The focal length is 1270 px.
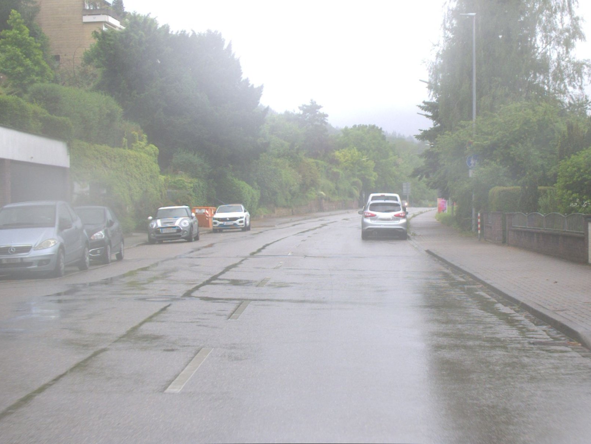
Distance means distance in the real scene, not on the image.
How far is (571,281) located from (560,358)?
999 centimetres

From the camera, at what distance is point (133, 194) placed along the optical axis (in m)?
64.5

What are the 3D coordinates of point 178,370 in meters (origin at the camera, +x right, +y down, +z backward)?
(-1.04, 1.31, -11.26)

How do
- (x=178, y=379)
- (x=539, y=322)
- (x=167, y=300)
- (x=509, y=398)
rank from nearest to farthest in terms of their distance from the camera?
(x=509, y=398) → (x=178, y=379) → (x=539, y=322) → (x=167, y=300)

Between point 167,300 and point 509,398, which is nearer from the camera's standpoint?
point 509,398

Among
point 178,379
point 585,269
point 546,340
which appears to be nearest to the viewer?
point 178,379

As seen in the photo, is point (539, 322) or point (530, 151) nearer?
point (539, 322)

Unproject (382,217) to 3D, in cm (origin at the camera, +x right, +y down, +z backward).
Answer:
(334, -18, -4843)

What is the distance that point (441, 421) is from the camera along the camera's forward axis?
8784 mm

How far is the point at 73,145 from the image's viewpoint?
4560 centimetres

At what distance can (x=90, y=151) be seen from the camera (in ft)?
182

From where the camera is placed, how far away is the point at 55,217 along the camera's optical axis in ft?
87.9

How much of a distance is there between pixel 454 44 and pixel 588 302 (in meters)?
46.5

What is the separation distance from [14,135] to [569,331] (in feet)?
84.9

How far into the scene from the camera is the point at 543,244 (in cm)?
3357

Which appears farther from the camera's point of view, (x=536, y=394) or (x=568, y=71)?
(x=568, y=71)

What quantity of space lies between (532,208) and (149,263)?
41.7ft

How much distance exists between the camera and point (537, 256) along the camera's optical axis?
1195 inches

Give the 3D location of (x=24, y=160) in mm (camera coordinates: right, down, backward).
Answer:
(-8342, -1866, -39015)

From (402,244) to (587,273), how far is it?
24.5 m

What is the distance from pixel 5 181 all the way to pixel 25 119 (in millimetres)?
4726

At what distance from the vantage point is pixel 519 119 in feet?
159

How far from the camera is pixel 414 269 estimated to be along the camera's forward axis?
48.5m
